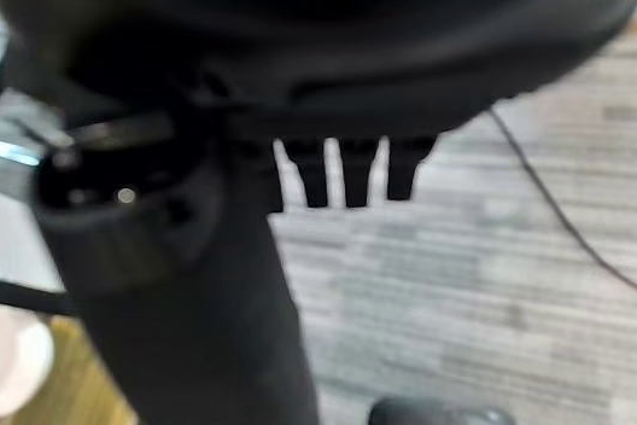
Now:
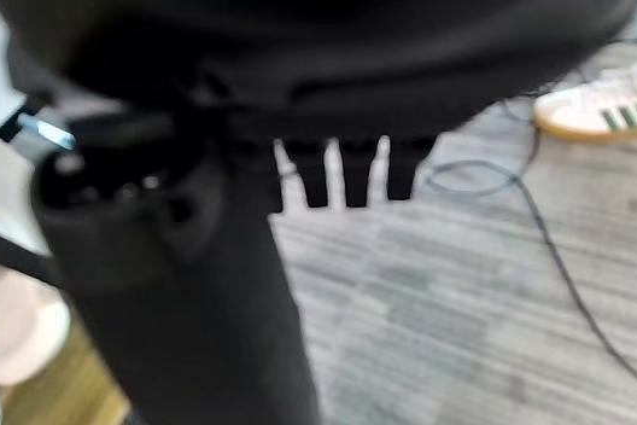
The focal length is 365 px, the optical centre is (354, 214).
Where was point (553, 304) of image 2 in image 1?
[540, 229]
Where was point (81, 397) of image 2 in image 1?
[87, 410]
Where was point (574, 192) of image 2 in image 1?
[548, 112]
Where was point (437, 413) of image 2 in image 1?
[442, 355]
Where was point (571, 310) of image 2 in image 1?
[559, 232]
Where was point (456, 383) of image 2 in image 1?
[456, 323]
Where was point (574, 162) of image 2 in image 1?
hidden
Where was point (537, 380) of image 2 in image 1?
[534, 306]
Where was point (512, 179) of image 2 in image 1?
hidden
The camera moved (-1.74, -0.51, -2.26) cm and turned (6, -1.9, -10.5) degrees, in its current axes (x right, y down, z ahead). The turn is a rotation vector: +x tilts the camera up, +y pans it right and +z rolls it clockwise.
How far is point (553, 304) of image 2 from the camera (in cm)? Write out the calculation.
In image 1: (540, 229)
Lens distortion: small
With the camera's turn undone = (540, 229) rotated by (-6, 1.9, 10.5) degrees = (549, 304)
Parallax in x = 549 - 553 = -4 px, too small to triangulate
Depth ≈ 55.5 cm
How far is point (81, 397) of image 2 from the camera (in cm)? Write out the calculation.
In image 1: (87, 410)
Lens distortion: small
With the camera's turn undone = (87, 410) rotated by (-6, 1.9, 10.5) degrees = (55, 402)
Parallax in x = 55 - 81 = -26 px
Pixels from centre = 55 - 354 = -299 px
Depth = (focal length · move right - pixels from centre · move ahead) / parallax = (365 · (-1.74) - (-299) · (-2.26)) / (-26) = (-635.1 - 675.74) / (-26) = -1310.84 / (-26) = 50.4 cm
